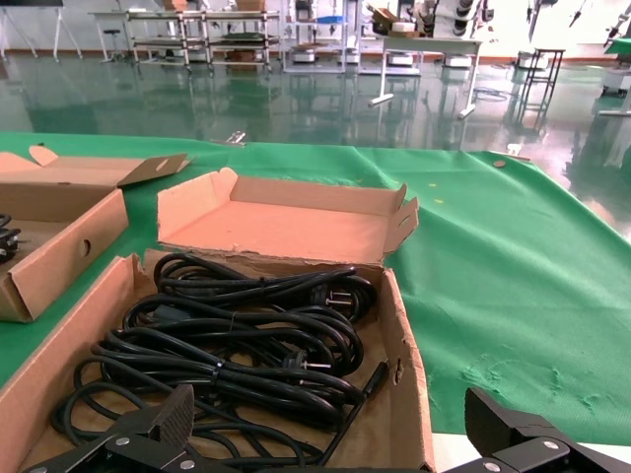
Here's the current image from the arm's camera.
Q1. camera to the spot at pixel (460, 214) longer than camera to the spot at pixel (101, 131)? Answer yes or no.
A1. no

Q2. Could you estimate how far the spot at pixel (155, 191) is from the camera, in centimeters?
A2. around 56 cm

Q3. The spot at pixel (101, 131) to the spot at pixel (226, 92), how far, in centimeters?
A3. around 141 cm

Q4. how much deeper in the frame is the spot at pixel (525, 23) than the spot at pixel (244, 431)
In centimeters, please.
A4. around 385 cm

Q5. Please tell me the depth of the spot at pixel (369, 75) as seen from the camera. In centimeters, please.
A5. around 441 cm

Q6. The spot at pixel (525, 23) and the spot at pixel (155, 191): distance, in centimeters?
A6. around 486 cm

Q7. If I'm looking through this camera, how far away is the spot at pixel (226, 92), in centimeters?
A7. around 402 cm

